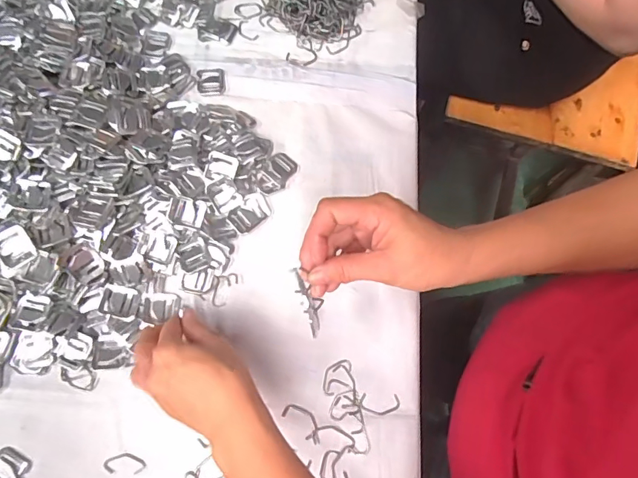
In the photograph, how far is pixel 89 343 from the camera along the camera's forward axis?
1.442 feet

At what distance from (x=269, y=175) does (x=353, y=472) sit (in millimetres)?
304

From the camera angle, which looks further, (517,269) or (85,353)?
(85,353)

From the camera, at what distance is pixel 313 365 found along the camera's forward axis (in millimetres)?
444

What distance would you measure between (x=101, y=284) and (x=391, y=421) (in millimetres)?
306

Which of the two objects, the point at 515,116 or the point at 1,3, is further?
the point at 515,116

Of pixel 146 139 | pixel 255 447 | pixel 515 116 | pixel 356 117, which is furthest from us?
pixel 515 116

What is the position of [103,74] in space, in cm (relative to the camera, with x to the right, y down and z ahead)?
(-23.2, -17.7, 49.3)

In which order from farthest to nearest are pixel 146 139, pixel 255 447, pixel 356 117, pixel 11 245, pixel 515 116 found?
pixel 515 116, pixel 356 117, pixel 146 139, pixel 11 245, pixel 255 447

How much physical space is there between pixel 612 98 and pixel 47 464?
0.900 meters

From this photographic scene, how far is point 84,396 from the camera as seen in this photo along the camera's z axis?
1.407ft

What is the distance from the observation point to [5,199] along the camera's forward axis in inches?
17.11

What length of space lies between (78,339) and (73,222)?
111 millimetres

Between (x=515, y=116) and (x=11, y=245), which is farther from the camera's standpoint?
(x=515, y=116)

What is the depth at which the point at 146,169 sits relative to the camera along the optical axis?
46.9 centimetres

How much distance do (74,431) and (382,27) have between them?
0.548 metres

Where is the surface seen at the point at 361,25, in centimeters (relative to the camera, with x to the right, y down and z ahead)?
(5.2, -26.3, 56.4)

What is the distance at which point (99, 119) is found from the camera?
46.1 centimetres

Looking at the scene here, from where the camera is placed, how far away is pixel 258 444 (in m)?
0.298

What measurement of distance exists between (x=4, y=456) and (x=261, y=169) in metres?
0.361

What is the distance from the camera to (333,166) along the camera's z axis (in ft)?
1.652

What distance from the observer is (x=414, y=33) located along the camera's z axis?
561mm

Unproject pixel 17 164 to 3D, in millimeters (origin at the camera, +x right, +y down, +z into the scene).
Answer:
(-291, -72, 442)
